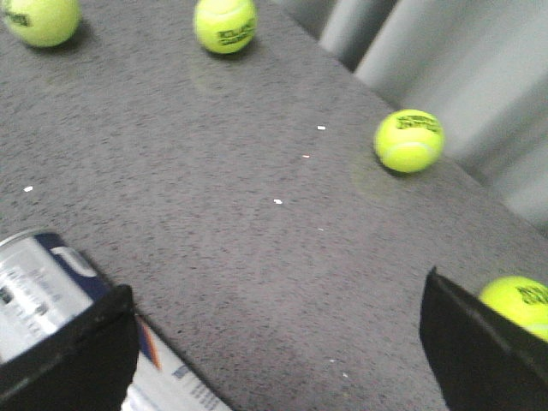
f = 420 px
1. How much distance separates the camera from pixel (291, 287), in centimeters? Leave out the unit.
37.0
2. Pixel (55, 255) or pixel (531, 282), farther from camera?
pixel (531, 282)
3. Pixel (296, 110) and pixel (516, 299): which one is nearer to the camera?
pixel (516, 299)
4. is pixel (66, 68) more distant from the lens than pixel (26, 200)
Yes.
